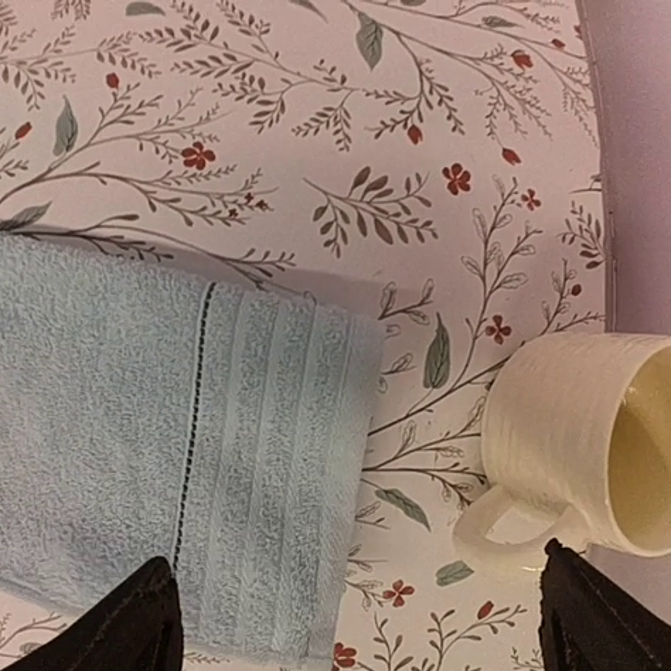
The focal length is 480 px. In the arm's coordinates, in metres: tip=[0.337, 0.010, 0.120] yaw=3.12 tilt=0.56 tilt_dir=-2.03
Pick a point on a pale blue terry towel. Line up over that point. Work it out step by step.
Pale blue terry towel: pixel (108, 414)
Going straight down, the gripper lands at: (291, 473)
Offset right in the picture: about -0.080 m
Offset up in the picture: about 0.027 m
Picture right, in the arm's axes = (cos(yaw), sin(yaw)) = (cos(3.12), sin(3.12)) = (-1.000, 0.022)
Picture up, in the arm's axes = (-sin(yaw), cos(yaw)) = (-0.022, -1.000)
Move = offset right * picture right + offset up * picture up = -0.080 * (-1.000, 0.022) + 0.027 * (-0.022, -1.000) = (0.079, -0.029) m
New position = tip + move = (0.337, 0.010) + (0.079, -0.029) = (0.416, -0.019) m
Distance to move = sqrt(0.079^2 + (-0.029)^2) = 0.084 m
Lined up before moving (within 0.02 m)? 0.084 >= 0.02, so no
